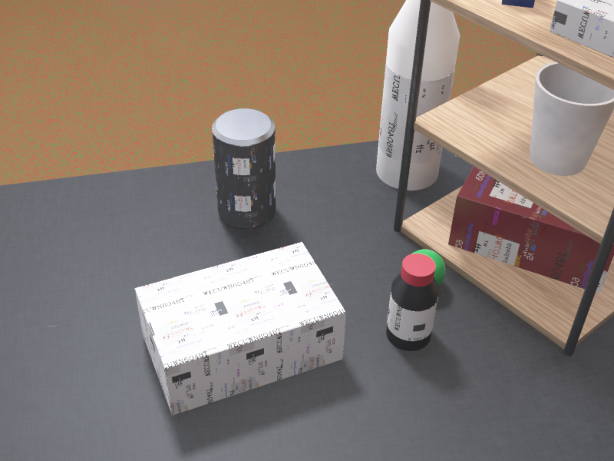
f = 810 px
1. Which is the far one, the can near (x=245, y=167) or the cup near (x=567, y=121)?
can
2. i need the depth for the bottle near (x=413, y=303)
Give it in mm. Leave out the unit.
741
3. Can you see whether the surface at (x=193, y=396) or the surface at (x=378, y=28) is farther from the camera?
surface at (x=378, y=28)
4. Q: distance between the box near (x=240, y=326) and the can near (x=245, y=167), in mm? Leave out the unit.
201
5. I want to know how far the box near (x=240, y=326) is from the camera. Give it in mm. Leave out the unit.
715
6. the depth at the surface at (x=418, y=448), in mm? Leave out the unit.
703
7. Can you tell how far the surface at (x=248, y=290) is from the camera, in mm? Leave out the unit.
748
